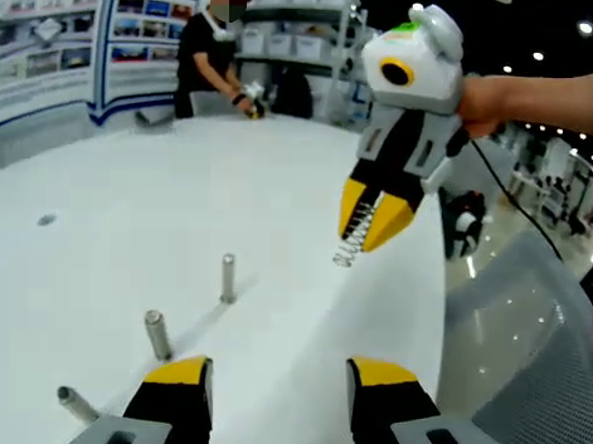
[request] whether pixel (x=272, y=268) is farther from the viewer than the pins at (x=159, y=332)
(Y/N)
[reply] Y
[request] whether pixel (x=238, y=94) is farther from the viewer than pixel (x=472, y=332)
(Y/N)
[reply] Y
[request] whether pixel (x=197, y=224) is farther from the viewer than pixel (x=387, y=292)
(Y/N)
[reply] Y
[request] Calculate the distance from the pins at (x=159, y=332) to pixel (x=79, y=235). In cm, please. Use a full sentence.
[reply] In the real scene, the pins at (x=159, y=332) and pixel (x=79, y=235) are separated by 26.0 centimetres, point to point.
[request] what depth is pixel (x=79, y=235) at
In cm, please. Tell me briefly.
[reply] Pixel (x=79, y=235) has a depth from the camera of 29.9 centimetres.
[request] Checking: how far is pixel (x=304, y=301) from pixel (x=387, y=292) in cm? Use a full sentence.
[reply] The actual distance between pixel (x=304, y=301) and pixel (x=387, y=292) is close to 11.6 centimetres.
